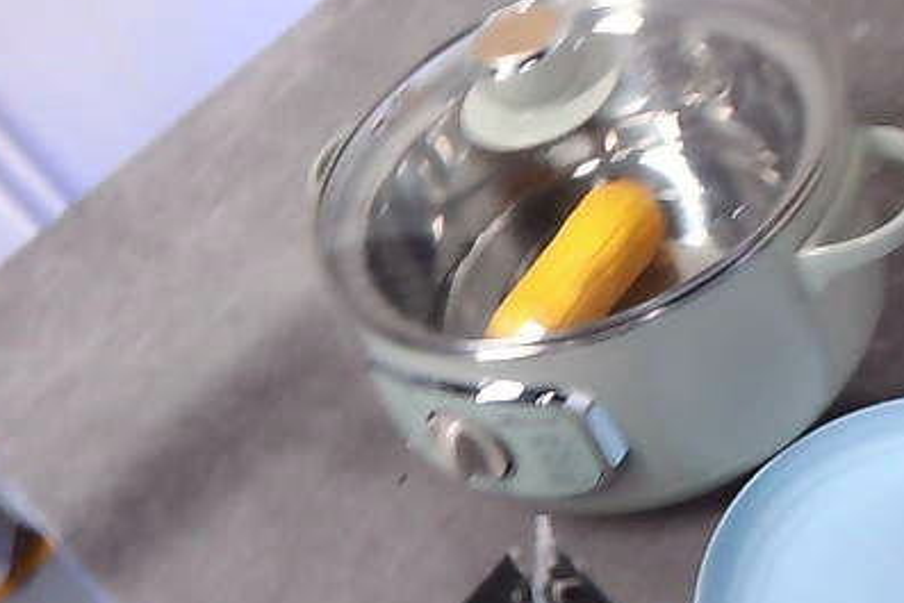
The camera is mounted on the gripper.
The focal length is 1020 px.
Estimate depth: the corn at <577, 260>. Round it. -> about 18 inches
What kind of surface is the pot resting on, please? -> The pot is resting on a grey surface.
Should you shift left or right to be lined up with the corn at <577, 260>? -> right
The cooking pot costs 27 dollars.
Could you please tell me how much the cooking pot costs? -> The cooking pot costs 27 dollars.
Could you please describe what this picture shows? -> A pale green pot with a clear lid holds a yellow item that looks like corn, with part of a light blue plate beside it.
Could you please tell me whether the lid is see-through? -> Yes, the lid is see-through.
